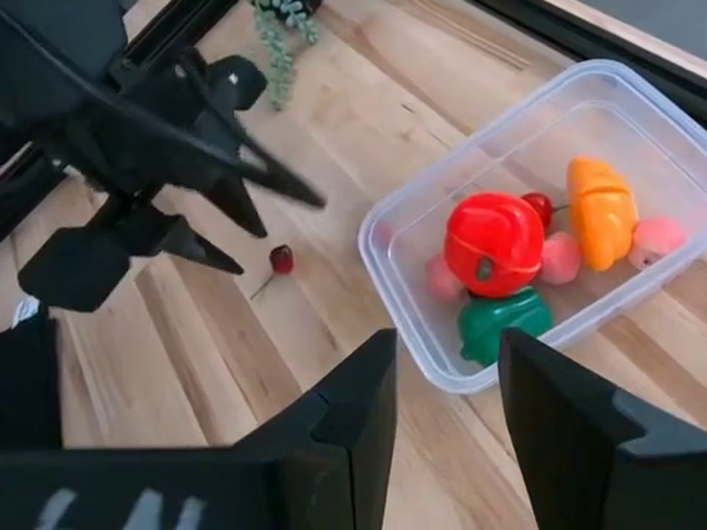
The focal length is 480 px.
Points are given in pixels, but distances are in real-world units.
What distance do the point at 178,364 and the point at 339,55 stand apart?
32.7 centimetres

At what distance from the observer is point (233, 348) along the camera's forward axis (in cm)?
40.8

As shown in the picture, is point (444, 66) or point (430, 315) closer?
point (430, 315)

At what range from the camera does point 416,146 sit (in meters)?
0.392

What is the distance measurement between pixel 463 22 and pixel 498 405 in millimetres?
329

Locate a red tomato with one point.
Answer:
(495, 242)

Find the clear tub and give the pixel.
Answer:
[694, 155]

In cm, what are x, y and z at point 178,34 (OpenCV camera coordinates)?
(-20.9, -27.9, 60.3)

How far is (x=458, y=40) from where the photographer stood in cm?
41.1

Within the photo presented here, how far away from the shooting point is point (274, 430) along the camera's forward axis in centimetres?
6.3

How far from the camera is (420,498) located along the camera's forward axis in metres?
0.295

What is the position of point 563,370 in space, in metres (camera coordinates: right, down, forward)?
(0.036, 0.018, 0.077)

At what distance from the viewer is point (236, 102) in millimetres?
311

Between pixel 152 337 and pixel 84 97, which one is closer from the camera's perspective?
pixel 84 97

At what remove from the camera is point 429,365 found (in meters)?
0.233

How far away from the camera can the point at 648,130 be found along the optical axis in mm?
234

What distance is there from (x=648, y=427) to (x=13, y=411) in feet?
1.891

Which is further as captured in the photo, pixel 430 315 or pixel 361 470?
pixel 430 315

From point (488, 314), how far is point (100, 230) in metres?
0.224
